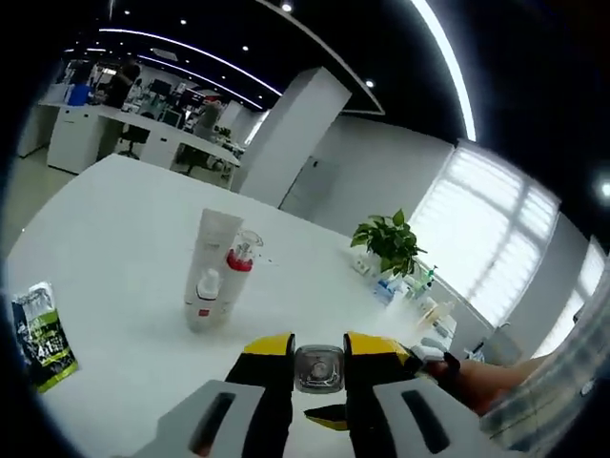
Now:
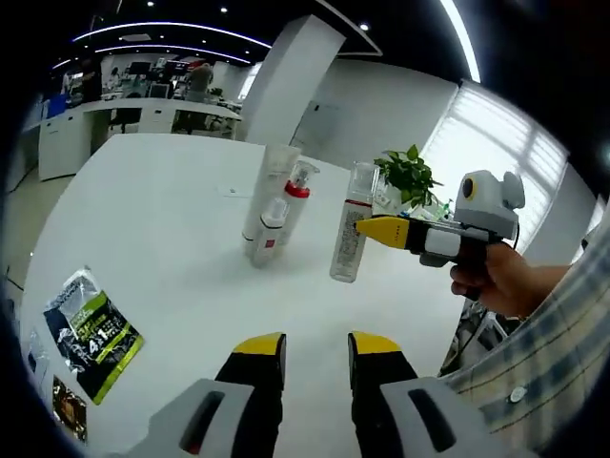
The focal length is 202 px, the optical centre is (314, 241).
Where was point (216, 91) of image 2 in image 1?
[225, 131]
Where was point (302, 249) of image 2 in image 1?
[249, 319]
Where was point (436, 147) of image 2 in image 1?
[427, 210]
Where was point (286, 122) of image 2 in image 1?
[283, 175]
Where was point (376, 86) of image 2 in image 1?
[374, 146]
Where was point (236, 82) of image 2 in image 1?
[246, 125]
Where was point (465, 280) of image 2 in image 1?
hidden
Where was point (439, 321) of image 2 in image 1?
hidden
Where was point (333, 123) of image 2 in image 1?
[329, 181]
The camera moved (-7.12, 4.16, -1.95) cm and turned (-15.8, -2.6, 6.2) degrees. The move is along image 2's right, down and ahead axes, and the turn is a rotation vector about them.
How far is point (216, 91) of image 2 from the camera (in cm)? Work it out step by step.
Same point in image 1: (225, 131)
Lens distortion: too large to triangulate
Depth ≈ 331.1 cm
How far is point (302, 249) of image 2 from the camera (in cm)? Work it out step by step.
Same point in image 1: (249, 319)
Lens distortion: too large to triangulate
Depth ≈ 40.4 cm
